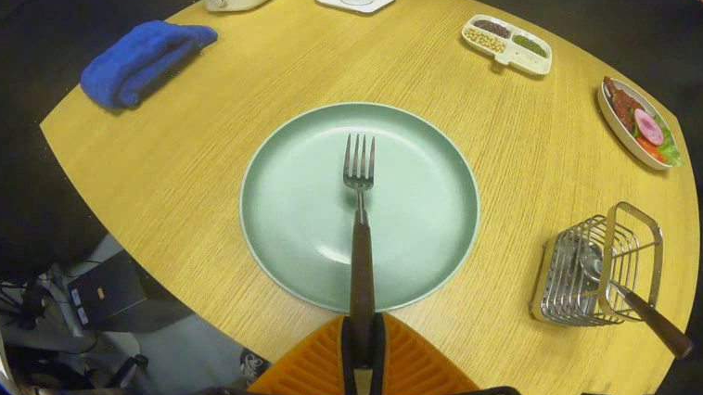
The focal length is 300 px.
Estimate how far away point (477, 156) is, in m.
0.31
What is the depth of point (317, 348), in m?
0.11
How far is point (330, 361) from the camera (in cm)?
10.0
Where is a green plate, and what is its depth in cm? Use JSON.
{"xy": [295, 226], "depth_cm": 25.8}
